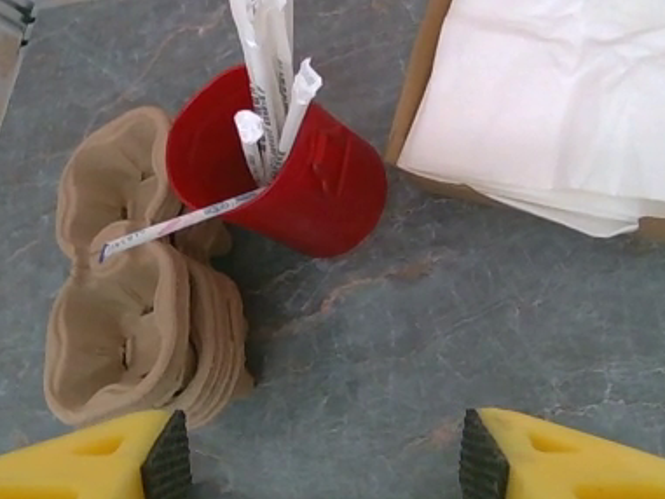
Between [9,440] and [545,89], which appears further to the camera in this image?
[9,440]

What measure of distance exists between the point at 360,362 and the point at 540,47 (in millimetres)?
222

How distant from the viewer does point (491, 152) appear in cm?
38.3

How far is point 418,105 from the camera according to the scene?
41.2cm

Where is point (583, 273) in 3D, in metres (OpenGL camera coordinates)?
(0.142, -0.013, -0.389)

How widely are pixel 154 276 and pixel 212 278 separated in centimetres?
3.6

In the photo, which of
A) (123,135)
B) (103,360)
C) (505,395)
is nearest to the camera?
(505,395)

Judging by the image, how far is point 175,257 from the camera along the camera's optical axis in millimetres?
410

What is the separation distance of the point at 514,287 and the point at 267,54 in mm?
202

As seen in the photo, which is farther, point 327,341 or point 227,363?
point 327,341

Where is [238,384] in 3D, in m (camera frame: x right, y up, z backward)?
(-0.060, -0.085, -0.443)

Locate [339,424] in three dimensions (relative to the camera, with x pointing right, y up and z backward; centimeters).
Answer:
(0.4, -11.0, -44.5)

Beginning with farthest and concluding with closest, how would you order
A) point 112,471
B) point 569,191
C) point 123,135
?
point 123,135, point 569,191, point 112,471

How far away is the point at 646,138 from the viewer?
339mm

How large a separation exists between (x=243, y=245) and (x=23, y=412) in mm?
257

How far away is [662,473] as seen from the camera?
0.242 ft

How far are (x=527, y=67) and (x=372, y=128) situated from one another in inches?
5.09

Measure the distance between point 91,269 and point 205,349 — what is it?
0.098m

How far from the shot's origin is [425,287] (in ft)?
1.430

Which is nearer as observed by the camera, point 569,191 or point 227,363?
point 569,191

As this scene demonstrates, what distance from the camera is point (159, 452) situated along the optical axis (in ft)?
0.272

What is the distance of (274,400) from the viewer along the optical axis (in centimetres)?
47.2

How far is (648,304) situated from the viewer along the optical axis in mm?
370
